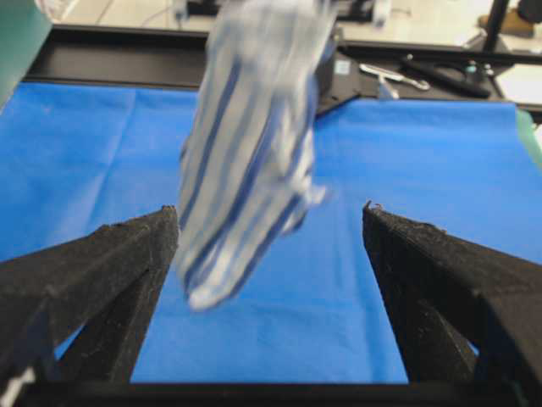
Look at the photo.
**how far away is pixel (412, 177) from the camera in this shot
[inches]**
approx. 24.8 inches

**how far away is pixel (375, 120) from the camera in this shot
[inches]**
approx. 28.1 inches

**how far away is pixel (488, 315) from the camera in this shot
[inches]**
approx. 3.5 inches

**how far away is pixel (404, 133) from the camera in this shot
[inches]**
approx. 27.4 inches

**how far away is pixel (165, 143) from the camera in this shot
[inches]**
approx. 26.0 inches

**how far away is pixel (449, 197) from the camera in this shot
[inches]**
approx. 23.8 inches

